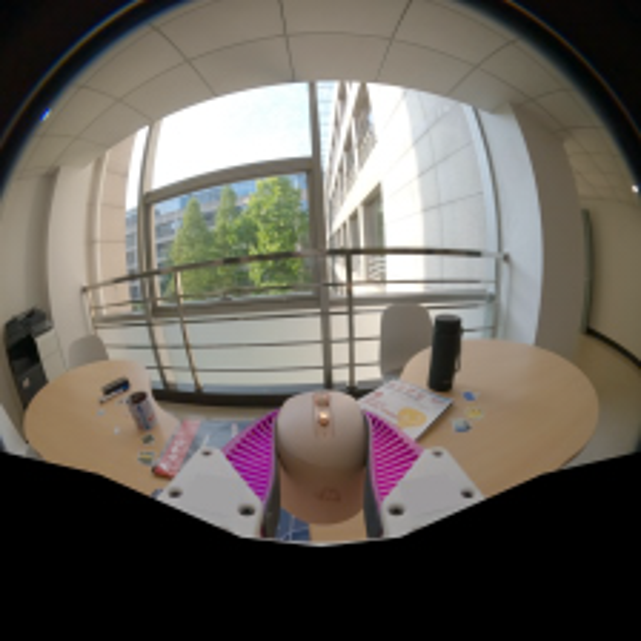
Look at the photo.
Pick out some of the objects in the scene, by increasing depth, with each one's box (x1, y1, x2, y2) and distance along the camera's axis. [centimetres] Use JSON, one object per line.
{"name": "dark patterned cup", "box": [126, 392, 157, 432], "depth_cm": 48.1}
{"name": "small blue sticker", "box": [452, 418, 472, 432], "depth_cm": 49.1}
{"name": "small yellow sticker", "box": [466, 406, 484, 421], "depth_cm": 52.1}
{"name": "white magazine", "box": [358, 381, 452, 441], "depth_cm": 59.5}
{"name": "black cylindrical speaker", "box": [426, 315, 464, 392], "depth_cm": 62.8}
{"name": "white chair", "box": [381, 303, 432, 381], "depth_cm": 138.5}

